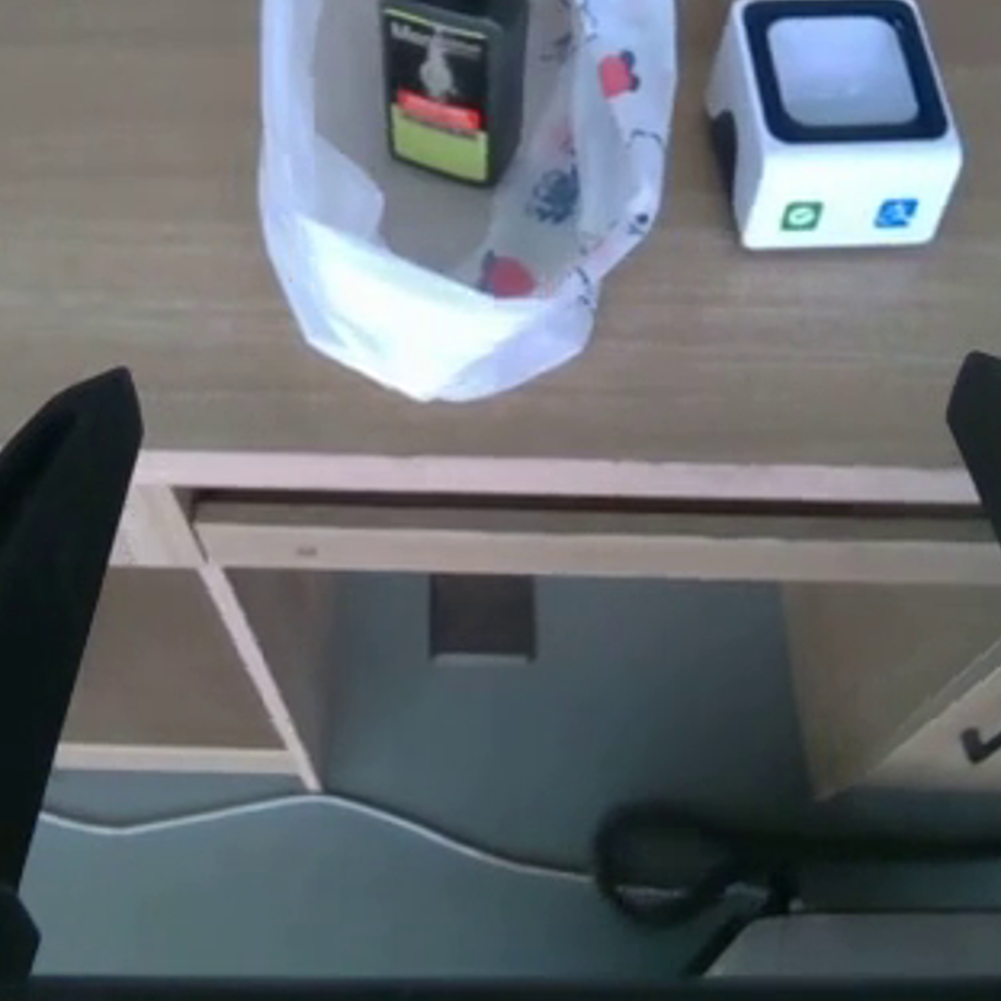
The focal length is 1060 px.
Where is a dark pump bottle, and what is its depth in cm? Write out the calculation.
Location: (453, 8)
Edges: (383, 40), (524, 40)
Apparent size = 524 - 383 = 141 px
Real size ~ 6.4 cm
Distance = focal length * real size / apparent size = 1060 * 6.4 / 141 = 48.1 cm
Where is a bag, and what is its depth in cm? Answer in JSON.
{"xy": [396, 261], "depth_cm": 38.1}
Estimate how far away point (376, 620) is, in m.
1.165
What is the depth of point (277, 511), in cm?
54.6
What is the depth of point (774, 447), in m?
0.446
